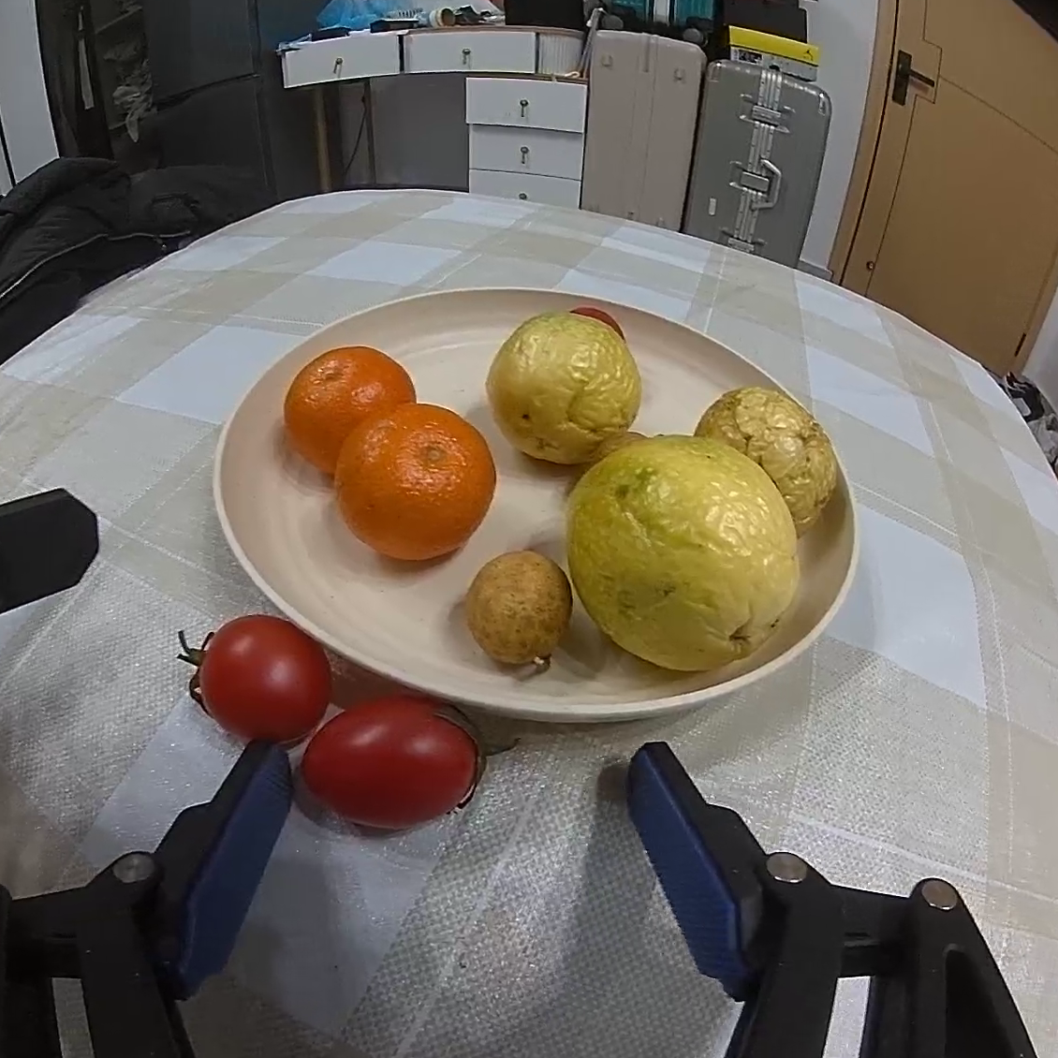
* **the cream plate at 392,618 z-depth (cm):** 15.5
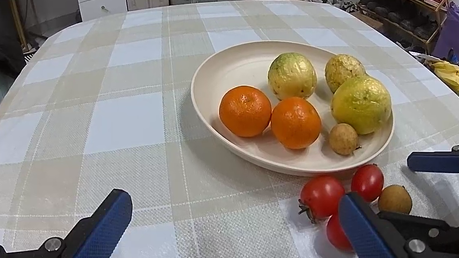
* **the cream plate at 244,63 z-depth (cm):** 33.1
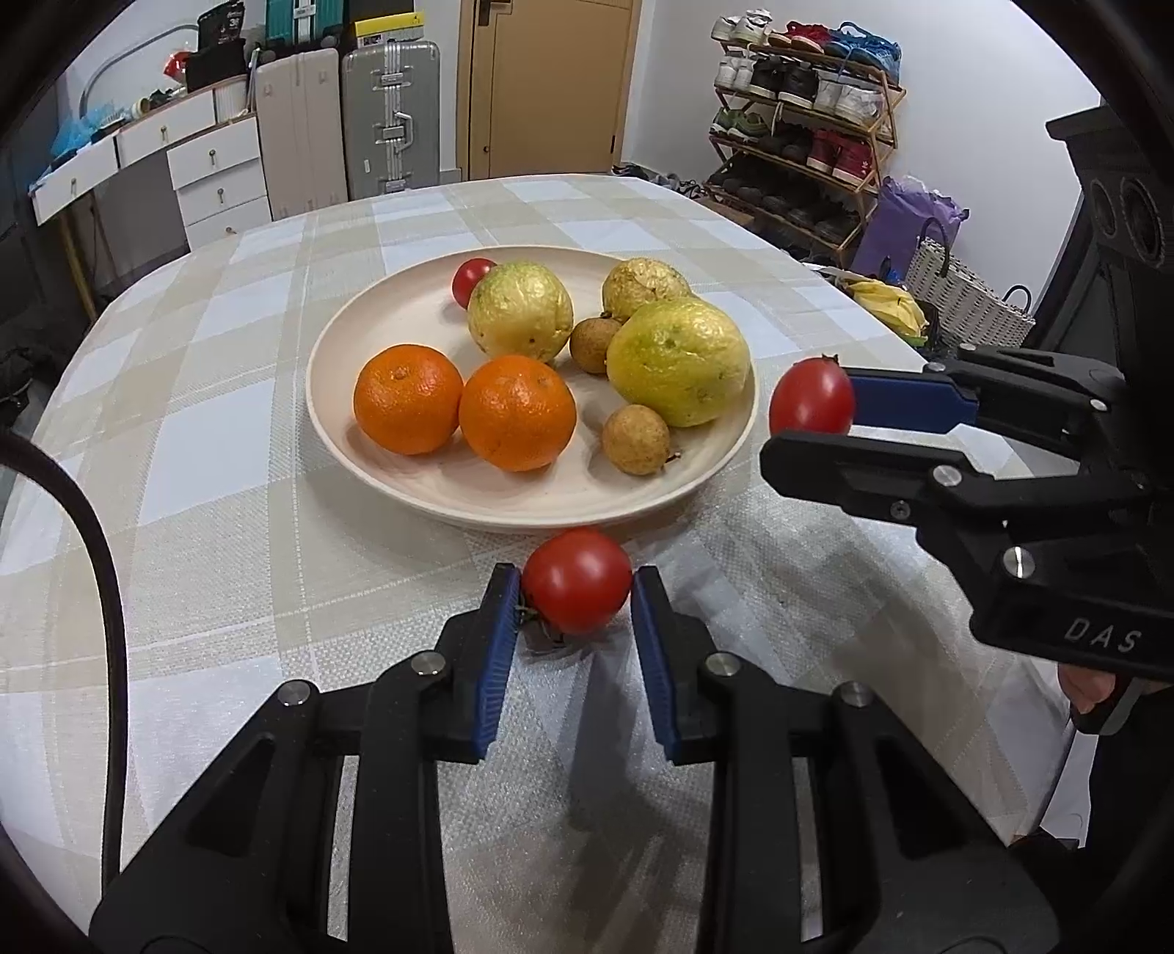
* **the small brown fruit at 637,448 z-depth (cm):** 18.7
